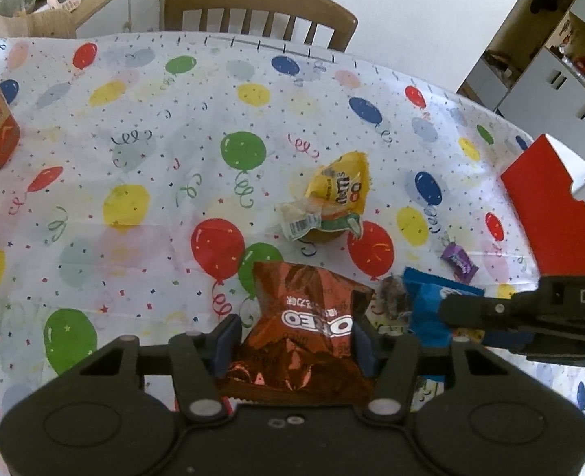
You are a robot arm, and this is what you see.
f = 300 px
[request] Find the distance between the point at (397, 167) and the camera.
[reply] Approximately 314 mm
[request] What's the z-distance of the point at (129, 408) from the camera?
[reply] Approximately 53 mm
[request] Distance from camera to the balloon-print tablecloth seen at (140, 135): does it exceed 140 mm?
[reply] Yes
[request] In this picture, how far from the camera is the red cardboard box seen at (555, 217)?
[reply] Approximately 283 mm
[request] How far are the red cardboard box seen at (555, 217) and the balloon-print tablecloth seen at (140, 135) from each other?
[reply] Approximately 493 mm
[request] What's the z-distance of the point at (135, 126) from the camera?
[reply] Approximately 257 mm
